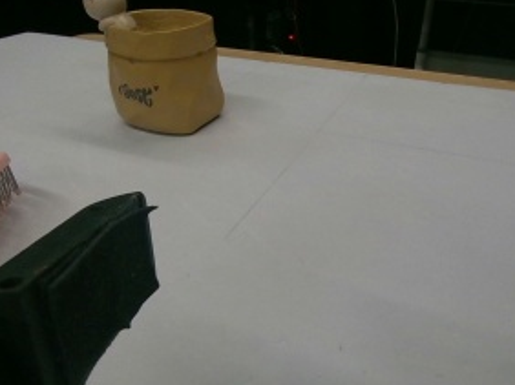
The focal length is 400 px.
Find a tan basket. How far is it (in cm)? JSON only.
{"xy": [161, 53], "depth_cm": 26.5}
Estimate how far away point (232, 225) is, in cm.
21.4
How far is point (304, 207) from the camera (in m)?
0.227
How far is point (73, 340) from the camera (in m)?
0.062
